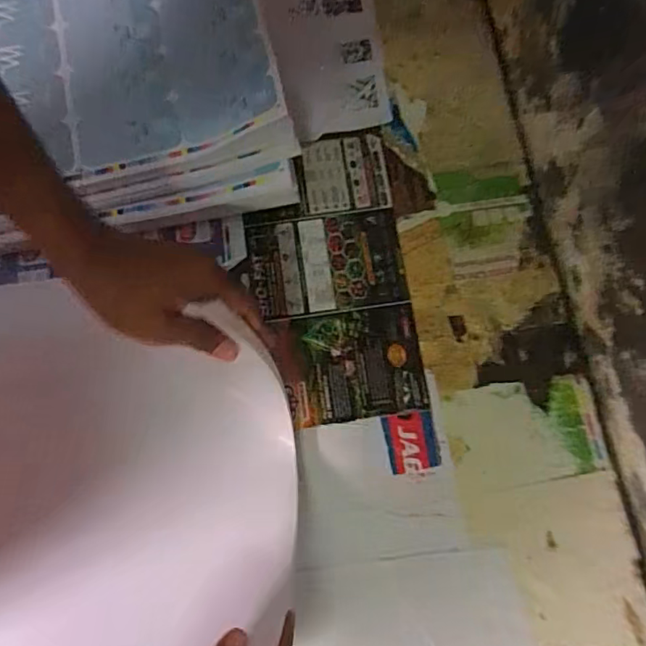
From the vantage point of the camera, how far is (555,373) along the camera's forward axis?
0.454 m

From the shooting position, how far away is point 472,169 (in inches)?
19.57

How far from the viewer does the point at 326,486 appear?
0.442 meters

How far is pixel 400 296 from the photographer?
47.5 centimetres

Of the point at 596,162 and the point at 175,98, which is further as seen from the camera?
the point at 175,98

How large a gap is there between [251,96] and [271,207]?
0.110m

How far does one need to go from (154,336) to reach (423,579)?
283 millimetres

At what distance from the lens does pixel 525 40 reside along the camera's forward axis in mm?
480

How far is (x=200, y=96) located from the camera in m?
0.492

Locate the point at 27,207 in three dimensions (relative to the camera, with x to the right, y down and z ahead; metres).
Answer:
(-0.191, -0.075, 0.334)

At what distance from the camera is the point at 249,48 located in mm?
506

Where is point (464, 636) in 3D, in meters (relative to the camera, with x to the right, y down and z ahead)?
(0.110, 0.241, 0.418)

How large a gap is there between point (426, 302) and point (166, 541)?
29.5cm

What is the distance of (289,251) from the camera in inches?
19.21

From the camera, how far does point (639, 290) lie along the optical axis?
38.0 centimetres

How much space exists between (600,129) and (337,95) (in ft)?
0.843

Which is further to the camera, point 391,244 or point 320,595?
point 391,244

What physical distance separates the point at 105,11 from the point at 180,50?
9.0cm

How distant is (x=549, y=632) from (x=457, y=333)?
241 millimetres

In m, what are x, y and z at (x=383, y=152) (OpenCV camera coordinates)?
(0.061, -0.171, 0.504)
